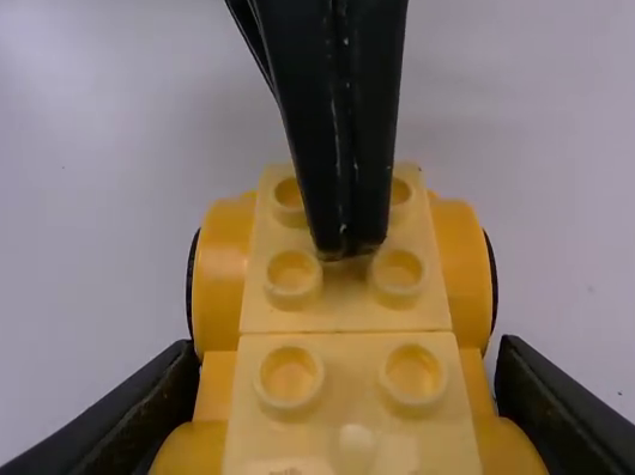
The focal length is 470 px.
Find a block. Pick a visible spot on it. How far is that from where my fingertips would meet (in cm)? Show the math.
Where the fingertips would meet: at (349, 365), depth ≈ 9.5 cm
Block: at (343, 403), depth ≈ 6.7 cm
Ahead = object depth − fingertip depth = 6.7 − 9.5 = -2.8 cm
Right of the fingertips ≈ -0.1 cm
Down from the fingertips ≈ -0.5 cm
Total distance = √(ahead² + right² + down²) = √((-2.8)² + (-0.1)² + (-0.5)²) = 2.8 cm
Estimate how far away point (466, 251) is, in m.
0.092
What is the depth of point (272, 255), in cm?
8.2
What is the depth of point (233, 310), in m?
0.087
